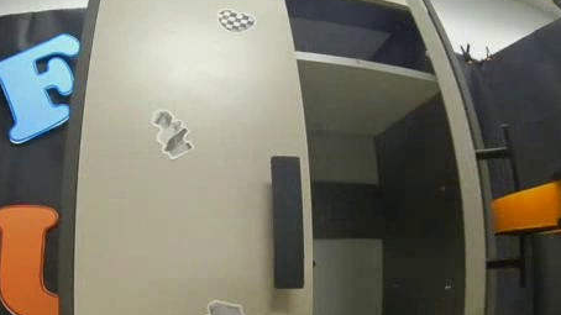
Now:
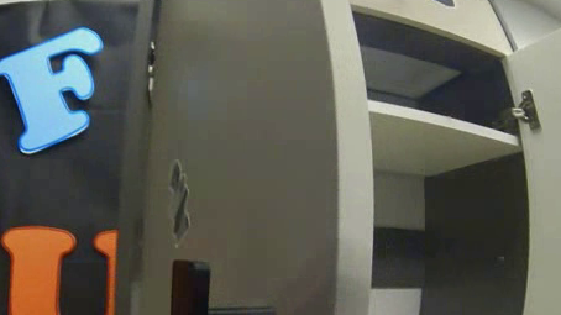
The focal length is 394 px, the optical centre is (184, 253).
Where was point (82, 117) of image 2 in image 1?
[63, 110]
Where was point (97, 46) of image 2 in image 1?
[75, 49]
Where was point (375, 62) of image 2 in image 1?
[302, 35]
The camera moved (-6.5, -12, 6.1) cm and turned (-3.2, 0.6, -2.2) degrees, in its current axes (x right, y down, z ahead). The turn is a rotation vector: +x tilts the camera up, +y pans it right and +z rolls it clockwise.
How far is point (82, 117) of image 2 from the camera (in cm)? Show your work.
Same point in image 1: (63, 110)
Lens distortion: too large to triangulate
Depth ≈ 76.4 cm
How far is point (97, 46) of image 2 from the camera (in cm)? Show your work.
Same point in image 1: (75, 49)
Lens distortion: too large to triangulate
Depth ≈ 76.7 cm
